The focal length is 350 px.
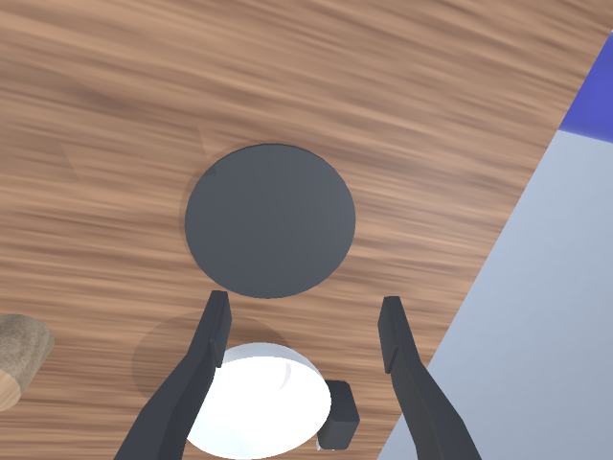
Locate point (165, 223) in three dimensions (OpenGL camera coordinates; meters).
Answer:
(-0.083, 0.004, -0.207)

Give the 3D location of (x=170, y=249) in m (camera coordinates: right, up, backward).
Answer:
(-0.082, -0.012, -0.215)

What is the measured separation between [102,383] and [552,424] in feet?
7.45

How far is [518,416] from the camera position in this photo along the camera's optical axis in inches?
68.22

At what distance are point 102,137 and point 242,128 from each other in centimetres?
7.1

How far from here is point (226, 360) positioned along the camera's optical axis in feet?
0.71

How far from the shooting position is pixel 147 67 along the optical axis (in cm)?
17.1

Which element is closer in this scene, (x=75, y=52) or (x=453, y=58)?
(x=75, y=52)

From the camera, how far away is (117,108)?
0.580ft

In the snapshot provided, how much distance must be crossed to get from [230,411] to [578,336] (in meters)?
1.79

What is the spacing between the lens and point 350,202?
0.21 meters

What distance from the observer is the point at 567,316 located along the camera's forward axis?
57.49 inches

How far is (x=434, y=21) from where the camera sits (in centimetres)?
18.0

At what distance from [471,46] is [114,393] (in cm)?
32.4

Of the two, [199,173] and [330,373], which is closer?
[199,173]

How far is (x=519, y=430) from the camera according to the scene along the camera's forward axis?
5.878 ft

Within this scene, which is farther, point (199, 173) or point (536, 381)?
point (536, 381)

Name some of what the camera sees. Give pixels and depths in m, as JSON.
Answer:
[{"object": "cylinder", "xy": [21, 355], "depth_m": 0.202}, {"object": "bowl", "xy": [261, 403], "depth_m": 0.278}, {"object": "coaster", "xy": [269, 220], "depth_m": 0.212}, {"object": "plug", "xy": [338, 418], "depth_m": 0.256}]
